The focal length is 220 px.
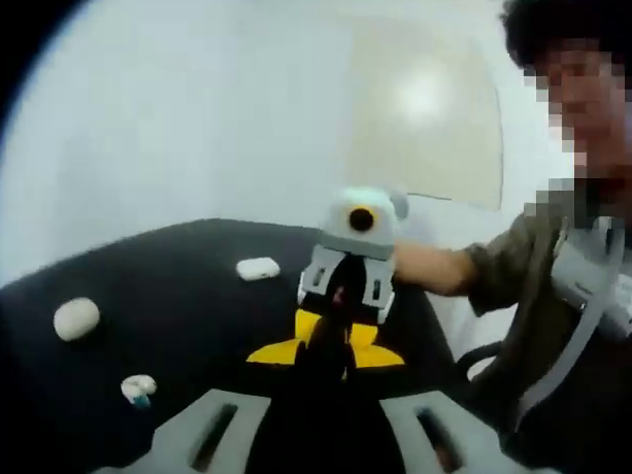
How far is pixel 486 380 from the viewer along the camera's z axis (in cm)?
21.3

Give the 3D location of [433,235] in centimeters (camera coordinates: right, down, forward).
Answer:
(39.0, -0.7, 65.2)

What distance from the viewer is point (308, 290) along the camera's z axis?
0.19m

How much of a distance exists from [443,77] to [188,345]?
3.100 ft

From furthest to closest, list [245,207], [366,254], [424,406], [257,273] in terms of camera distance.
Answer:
[245,207]
[257,273]
[366,254]
[424,406]

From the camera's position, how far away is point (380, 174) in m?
0.65

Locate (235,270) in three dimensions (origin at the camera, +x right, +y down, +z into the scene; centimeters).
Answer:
(-12.3, 5.1, 31.6)

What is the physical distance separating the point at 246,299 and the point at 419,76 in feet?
2.71

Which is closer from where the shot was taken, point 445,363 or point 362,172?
point 445,363

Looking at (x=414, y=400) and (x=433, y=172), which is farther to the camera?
(x=433, y=172)

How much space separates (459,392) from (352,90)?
2.589ft

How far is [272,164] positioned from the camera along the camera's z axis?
702mm

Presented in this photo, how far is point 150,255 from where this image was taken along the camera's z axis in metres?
0.33

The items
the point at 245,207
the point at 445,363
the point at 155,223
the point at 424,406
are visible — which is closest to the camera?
the point at 424,406

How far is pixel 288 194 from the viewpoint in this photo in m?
0.71

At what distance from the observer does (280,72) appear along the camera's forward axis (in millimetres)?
627

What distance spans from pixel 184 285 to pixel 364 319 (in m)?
0.23

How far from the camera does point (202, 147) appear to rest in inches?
26.27

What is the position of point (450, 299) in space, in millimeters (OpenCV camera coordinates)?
(487, 226, 665)

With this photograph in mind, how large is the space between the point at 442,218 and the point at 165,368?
2.510ft

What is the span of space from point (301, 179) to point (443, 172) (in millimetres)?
474

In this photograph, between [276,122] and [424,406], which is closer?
[424,406]

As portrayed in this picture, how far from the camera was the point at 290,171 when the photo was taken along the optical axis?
2.286 feet
